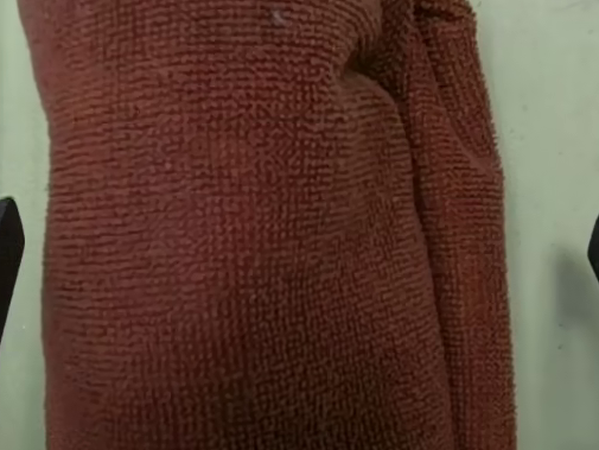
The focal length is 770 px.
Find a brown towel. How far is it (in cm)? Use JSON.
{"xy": [281, 417], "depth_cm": 10.6}
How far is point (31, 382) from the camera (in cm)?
19.1
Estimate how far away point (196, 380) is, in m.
0.102
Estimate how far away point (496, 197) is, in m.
0.133
